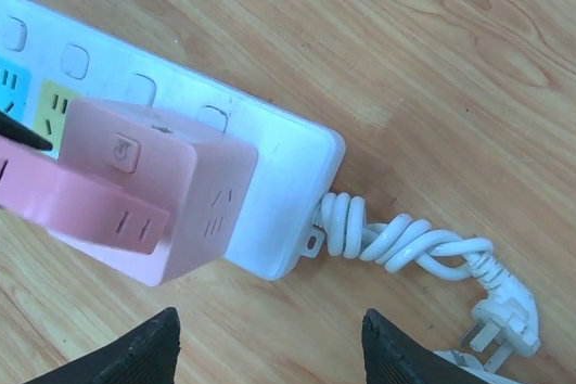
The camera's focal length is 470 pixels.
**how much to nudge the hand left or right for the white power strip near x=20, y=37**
left: 136 mm

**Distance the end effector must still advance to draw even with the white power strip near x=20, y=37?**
about 163 mm

